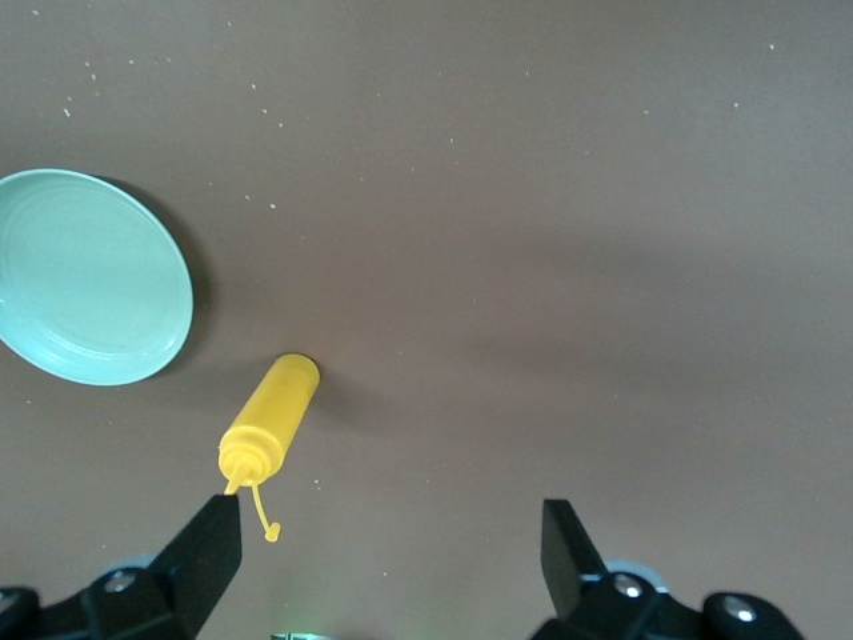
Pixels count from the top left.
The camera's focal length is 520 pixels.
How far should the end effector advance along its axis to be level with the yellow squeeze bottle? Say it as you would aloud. Twenty-three centimetres.
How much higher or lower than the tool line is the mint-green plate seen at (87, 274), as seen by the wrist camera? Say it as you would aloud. Seven centimetres up.
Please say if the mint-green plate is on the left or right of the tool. Left.
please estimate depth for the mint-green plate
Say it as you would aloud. Forty-seven centimetres.
